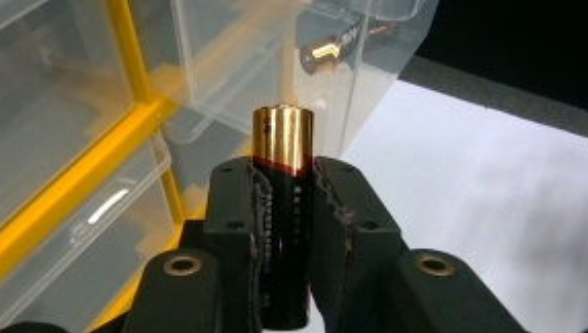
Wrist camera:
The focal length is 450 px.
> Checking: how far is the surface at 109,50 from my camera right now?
~17.2 cm
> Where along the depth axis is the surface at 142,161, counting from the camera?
~20.2 cm
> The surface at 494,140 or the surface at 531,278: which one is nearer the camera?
the surface at 531,278
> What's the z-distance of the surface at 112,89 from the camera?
~18.0 cm
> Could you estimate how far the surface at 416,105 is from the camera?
~53.3 cm
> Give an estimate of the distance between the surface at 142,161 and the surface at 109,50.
~5.3 cm
